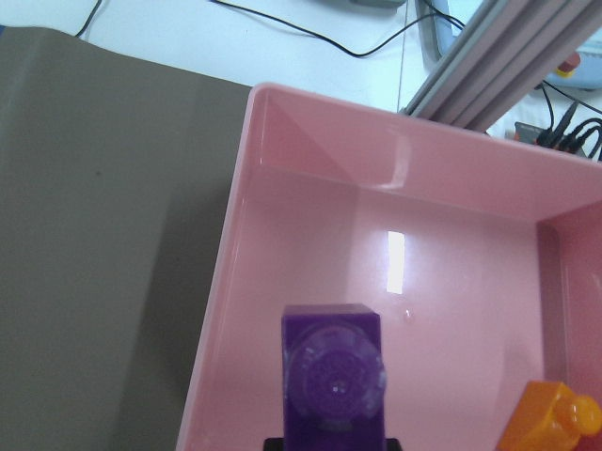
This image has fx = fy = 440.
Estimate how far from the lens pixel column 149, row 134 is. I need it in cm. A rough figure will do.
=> around 38 cm
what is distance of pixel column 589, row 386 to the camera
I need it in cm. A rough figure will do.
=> around 36 cm
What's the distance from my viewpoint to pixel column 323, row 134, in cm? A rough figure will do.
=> around 34 cm
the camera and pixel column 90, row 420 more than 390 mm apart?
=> no
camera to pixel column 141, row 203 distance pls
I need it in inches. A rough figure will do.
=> around 14 in
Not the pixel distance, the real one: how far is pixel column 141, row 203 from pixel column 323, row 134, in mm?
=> around 158 mm
